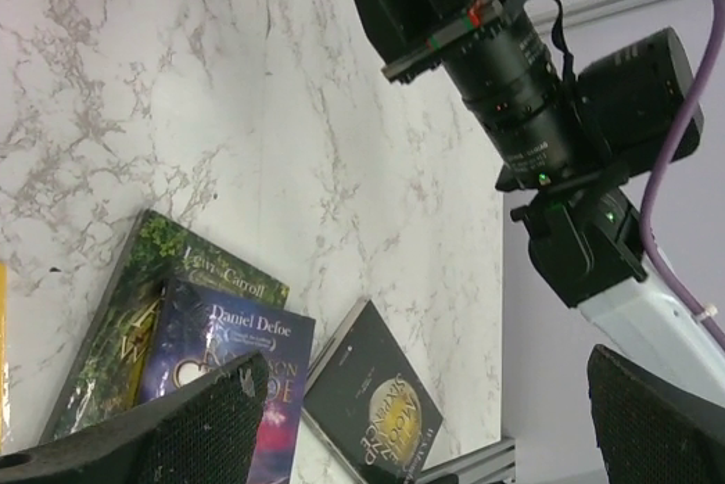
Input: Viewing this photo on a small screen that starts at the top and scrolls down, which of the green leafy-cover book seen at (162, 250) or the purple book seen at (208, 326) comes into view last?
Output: the purple book
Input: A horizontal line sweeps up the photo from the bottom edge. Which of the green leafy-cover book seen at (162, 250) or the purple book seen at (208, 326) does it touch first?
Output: the purple book
